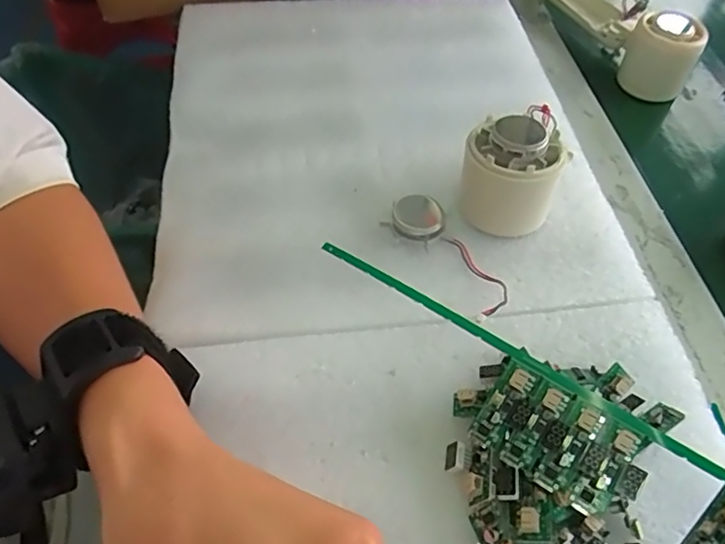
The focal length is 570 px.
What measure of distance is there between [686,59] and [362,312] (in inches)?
13.83

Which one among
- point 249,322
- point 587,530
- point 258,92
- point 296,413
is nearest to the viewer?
point 587,530

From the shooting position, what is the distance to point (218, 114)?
16.18 inches

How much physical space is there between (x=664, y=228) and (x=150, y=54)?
115.8cm

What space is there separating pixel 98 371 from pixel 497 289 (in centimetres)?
19.4

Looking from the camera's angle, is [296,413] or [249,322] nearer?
[296,413]

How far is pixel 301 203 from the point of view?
0.354 metres

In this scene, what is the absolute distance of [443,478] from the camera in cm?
24.9

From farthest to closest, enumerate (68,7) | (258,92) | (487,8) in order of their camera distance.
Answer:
(68,7) > (487,8) > (258,92)

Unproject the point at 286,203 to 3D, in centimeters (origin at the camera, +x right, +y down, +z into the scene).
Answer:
(-4.6, -4.2, 35.5)

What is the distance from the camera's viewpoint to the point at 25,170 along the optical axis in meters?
0.295

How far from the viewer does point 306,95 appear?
42.2 centimetres

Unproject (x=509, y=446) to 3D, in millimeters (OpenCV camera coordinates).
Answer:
(63, 74, 239)

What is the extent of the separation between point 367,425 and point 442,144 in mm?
201

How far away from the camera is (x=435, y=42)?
0.468 meters

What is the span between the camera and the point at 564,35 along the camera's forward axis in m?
0.540

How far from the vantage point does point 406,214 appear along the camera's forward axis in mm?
336

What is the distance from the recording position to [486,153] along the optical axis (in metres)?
0.307

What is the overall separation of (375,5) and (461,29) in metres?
0.084

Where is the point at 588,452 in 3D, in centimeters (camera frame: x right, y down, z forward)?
(9.0, 7.2, 22.2)

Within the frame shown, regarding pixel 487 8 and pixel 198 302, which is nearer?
pixel 198 302

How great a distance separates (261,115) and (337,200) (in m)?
0.103

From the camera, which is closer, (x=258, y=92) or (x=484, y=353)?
(x=484, y=353)
